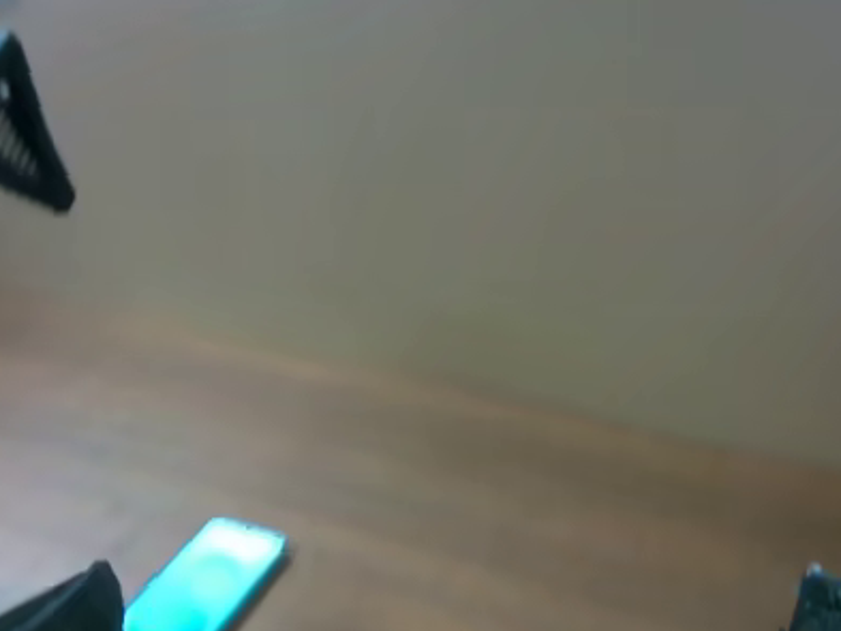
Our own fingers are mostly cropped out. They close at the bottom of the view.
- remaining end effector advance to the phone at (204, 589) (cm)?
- 28.8 centimetres
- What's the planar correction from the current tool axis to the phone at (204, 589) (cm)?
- left: 17.4 centimetres and down: 27.0 centimetres
